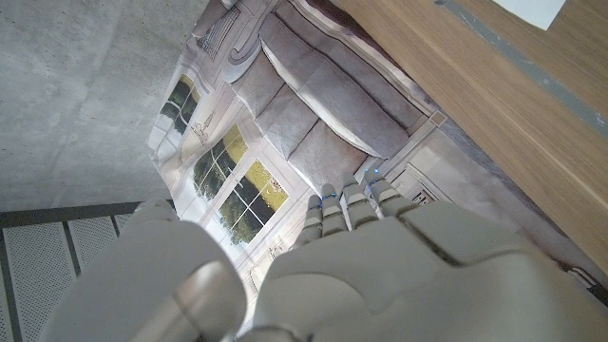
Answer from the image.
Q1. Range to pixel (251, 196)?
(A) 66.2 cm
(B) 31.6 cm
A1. A

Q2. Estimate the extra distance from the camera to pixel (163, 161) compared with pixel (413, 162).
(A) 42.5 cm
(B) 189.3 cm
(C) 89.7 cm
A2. A

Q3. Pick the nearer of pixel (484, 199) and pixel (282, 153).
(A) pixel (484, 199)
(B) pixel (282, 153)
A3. A

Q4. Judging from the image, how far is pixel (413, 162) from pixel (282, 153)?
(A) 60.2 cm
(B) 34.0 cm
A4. B

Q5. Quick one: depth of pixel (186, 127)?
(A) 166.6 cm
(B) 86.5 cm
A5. B

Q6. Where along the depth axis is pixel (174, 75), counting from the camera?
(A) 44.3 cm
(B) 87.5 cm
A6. B

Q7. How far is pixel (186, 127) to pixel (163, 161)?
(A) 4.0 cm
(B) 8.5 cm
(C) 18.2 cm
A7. C

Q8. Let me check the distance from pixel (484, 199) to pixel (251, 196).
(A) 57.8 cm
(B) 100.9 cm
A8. A

